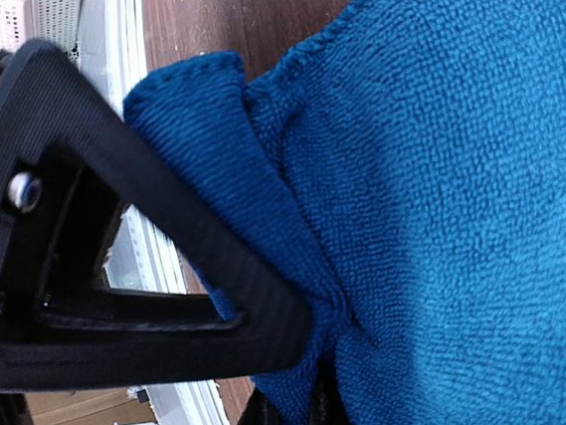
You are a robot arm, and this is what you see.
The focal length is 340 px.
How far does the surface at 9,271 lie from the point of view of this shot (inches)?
1.9 inches

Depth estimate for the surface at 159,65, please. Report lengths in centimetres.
17.7 centimetres

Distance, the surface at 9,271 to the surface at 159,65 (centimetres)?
16.2 centimetres

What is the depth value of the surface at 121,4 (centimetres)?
24.1 centimetres

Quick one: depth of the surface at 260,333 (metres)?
0.067 metres

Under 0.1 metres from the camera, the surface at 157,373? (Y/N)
Y

